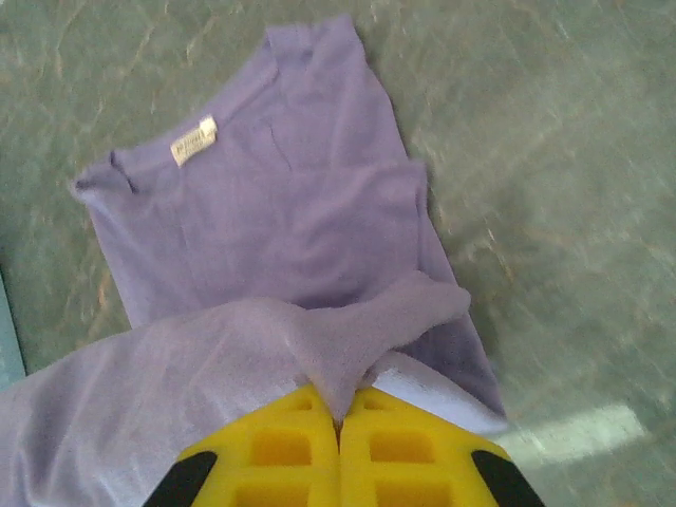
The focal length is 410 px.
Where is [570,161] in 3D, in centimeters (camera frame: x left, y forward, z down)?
(-12.3, 22.1, -4.8)

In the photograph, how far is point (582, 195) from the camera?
0.724 ft

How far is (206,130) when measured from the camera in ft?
0.974

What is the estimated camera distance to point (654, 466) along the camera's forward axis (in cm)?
22.1

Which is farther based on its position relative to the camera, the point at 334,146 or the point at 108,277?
the point at 108,277

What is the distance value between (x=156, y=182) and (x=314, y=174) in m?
0.136

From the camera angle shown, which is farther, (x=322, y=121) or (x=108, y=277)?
(x=108, y=277)

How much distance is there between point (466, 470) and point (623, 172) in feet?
0.702

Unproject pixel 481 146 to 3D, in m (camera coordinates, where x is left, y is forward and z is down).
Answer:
(-0.080, 0.236, -0.060)

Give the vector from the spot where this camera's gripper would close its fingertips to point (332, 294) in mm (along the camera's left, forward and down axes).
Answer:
(7, 175, -7)

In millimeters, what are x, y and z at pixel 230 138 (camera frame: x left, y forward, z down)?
(80, 294, -79)

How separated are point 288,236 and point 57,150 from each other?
240 millimetres

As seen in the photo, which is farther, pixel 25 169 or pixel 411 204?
pixel 25 169

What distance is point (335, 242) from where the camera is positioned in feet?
0.881

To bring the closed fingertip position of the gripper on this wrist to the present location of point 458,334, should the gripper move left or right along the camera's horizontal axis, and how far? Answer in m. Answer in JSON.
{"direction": "right", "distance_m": 0.067}

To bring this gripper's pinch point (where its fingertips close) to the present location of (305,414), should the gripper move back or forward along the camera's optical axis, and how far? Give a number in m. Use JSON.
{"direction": "back", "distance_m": 0.018}

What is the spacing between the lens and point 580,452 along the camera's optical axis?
0.233 metres

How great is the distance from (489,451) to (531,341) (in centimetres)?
19.5

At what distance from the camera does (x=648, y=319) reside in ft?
0.707

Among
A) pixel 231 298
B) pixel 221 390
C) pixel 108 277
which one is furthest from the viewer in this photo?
pixel 108 277

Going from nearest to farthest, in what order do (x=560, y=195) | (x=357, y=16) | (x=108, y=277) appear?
(x=560, y=195) < (x=357, y=16) < (x=108, y=277)

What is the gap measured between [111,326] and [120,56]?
223 millimetres

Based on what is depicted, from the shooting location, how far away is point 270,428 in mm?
71

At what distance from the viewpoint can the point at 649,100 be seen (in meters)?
0.206

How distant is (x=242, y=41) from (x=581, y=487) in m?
0.351

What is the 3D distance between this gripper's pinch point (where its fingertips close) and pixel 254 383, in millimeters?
57

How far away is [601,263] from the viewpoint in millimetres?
221
